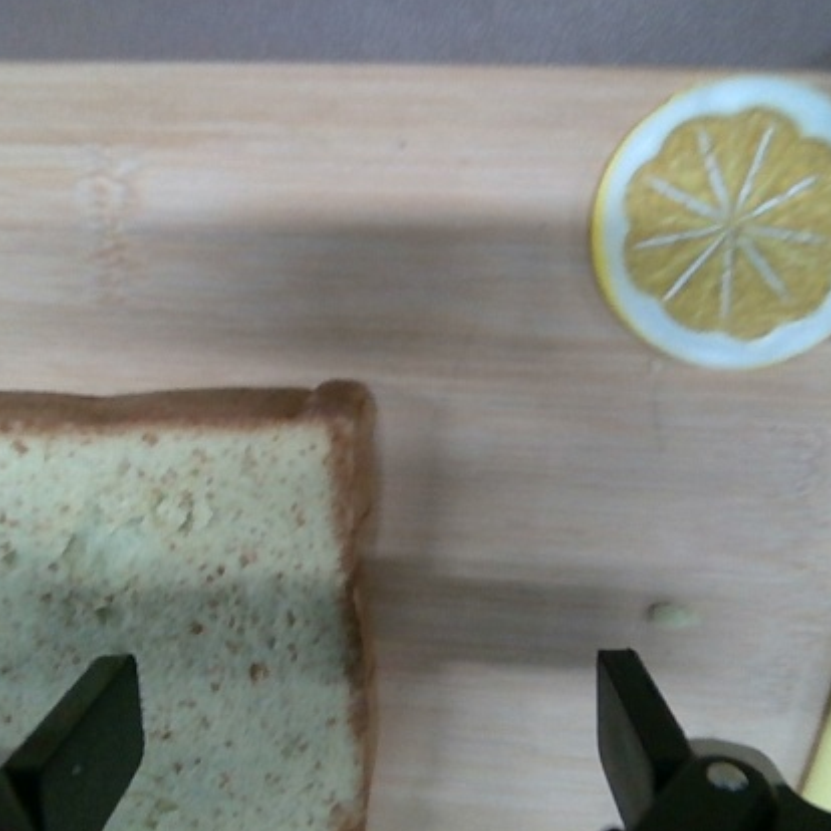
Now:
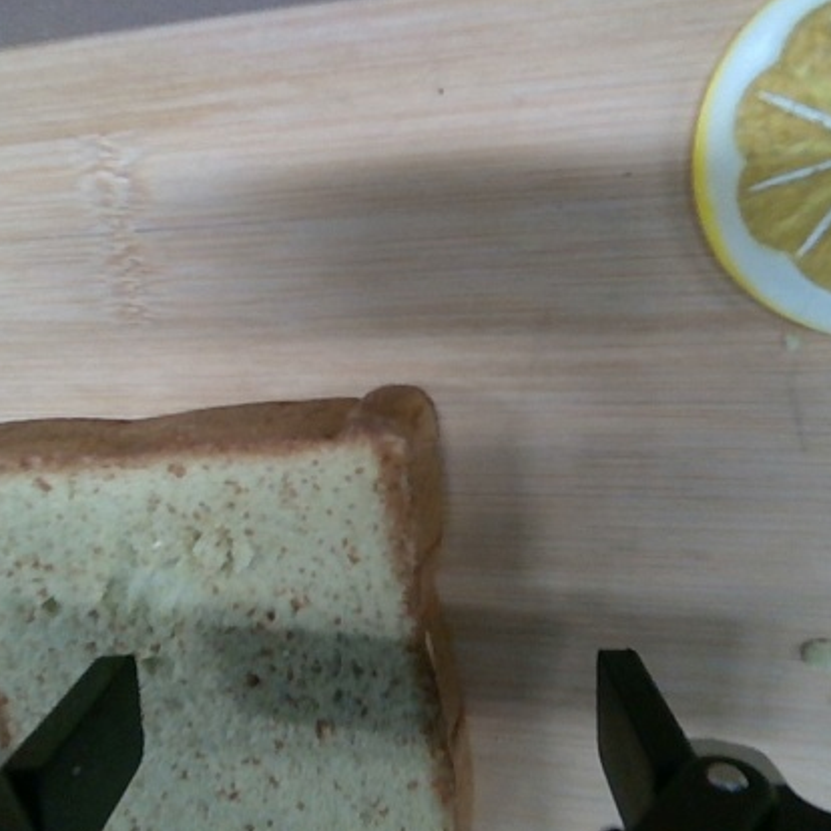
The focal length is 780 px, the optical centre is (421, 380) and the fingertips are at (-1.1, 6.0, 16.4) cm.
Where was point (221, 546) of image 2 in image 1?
[183, 508]
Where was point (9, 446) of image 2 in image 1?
out of view
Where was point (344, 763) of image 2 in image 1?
[272, 703]
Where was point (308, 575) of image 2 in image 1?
[258, 534]
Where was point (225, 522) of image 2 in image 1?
[189, 487]
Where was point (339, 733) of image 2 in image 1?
[270, 676]
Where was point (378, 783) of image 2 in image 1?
[300, 721]
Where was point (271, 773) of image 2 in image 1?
[205, 714]
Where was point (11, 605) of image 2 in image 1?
out of view
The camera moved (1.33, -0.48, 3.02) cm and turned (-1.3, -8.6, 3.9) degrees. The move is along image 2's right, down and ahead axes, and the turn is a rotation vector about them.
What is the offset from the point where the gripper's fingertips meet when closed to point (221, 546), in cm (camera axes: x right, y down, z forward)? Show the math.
Same point in image 1: (183, 508)
Lens distortion: small
Without the rotation = (183, 508) rotated by (1.3, 8.6, -3.9) degrees = (315, 497)
Disparity in x = 315 − 221 = 94 px
Pixels from centre = 315 − 421 = -106 px
Depth = (focal length × move right − pixels from centre × move ahead) ÷ disparity = (780 × 1.33 − (-106) × 3.02) ÷ 94 = (1037.4 − (-320.12)) ÷ 94 = 1357.52 ÷ 94 = 14.4 cm
Right of the camera = (x − centre x) × depth ÷ focal length = (221 − 421) × 14.4 ÷ 780 = -3.7 cm
Down from the camera = (y − centre y) × depth ÷ focal length = (546 − 380) × 14.4 ÷ 780 = 3.1 cm
Offset = (right, down, depth) − fingertips = (-3.7, 3.1, 14.4) − (-1.1, 6.0, 16.4) = (-2.6, -2.9, -2.0) cm
Is that point where the fingertips would close? no
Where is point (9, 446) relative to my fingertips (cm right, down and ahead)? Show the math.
Same point in image 1: out of view, so can't triangulate
Depth by eye ≈ 16.0 cm
Right of the camera ≈ -8.6 cm
Down from the camera ≈ 1.4 cm
Offset = (right, down, depth) − fingertips = (-8.6, 1.4, 16.0) − (-1.1, 6.0, 16.4) = (-7.5, -4.6, -0.4) cm
Is that point where the fingertips would close? no
